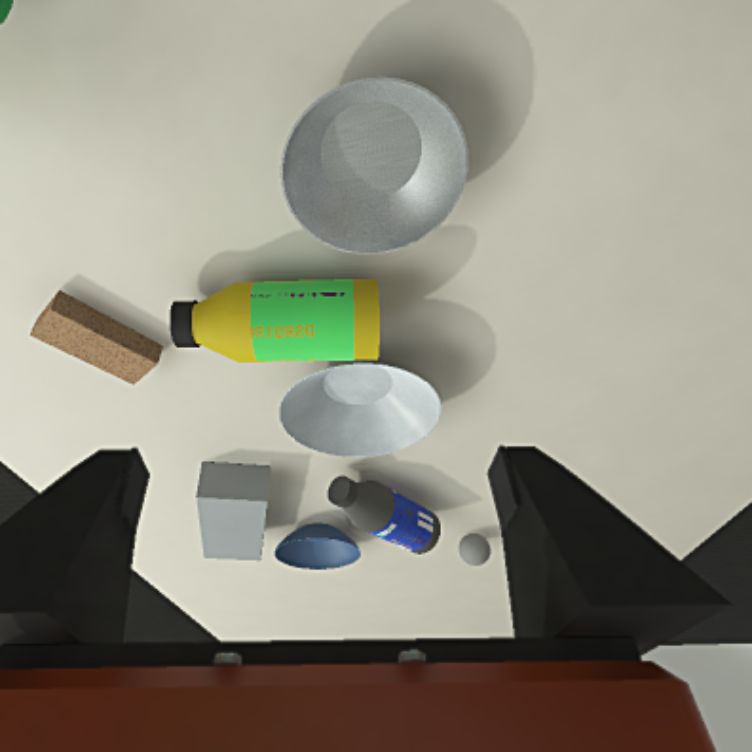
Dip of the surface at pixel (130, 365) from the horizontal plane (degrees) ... 0
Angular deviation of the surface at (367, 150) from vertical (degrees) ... 90
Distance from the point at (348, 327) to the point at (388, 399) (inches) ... 5.4
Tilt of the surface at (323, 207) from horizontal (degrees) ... 49
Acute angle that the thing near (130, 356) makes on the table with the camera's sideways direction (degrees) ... 49
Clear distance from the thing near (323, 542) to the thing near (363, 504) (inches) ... 2.1
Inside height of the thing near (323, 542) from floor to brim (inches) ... 1.1
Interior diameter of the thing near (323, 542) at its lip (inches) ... 4.2
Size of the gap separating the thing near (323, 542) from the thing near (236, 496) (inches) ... 0.6
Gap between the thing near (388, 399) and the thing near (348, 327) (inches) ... 0.3
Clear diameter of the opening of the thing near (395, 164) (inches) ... 3.5
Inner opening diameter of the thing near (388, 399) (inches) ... 4.8
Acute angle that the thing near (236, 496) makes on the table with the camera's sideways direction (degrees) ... 78
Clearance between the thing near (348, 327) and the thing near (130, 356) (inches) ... 1.7
